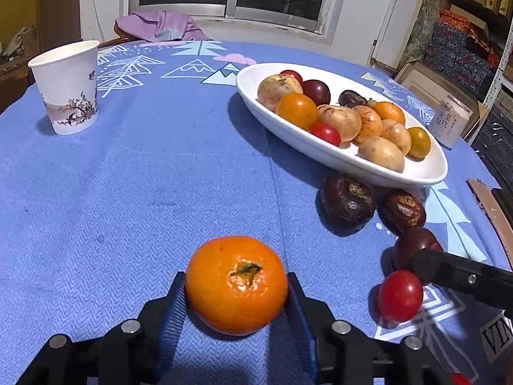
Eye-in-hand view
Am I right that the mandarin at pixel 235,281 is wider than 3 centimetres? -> Yes.
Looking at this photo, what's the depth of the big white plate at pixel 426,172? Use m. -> Its depth is about 0.21 metres.
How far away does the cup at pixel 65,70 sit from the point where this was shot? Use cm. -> Roughly 15 centimetres.
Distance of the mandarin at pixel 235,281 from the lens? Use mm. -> The depth is 95 millimetres.
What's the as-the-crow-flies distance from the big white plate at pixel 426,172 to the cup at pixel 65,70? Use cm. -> It's about 37 centimetres.
